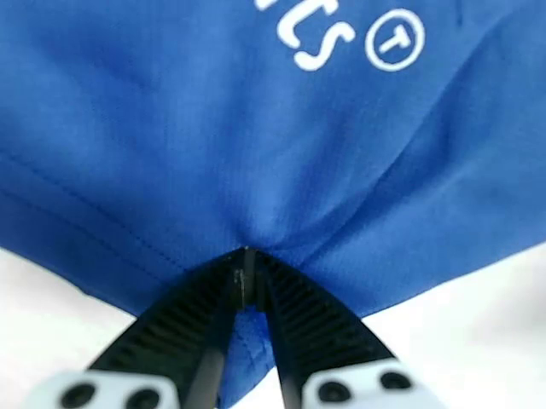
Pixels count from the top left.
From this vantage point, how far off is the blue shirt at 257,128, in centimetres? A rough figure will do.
11 cm.
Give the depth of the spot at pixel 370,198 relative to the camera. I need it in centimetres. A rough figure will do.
Roughly 12 cm.
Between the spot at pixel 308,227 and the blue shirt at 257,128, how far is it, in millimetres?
Roughly 36 mm.
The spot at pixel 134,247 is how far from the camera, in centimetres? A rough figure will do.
Depth: 12 cm.
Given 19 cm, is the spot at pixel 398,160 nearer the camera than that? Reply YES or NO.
YES
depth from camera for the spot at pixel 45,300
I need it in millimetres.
Its depth is about 120 mm.
